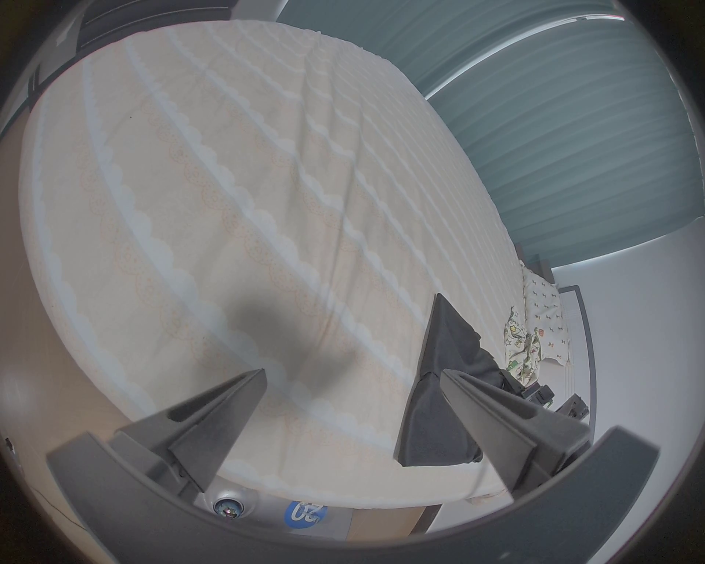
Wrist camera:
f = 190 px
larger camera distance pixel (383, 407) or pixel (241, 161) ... pixel (383, 407)
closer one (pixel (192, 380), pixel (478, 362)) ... pixel (192, 380)
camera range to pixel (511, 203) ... 117.2 centimeters
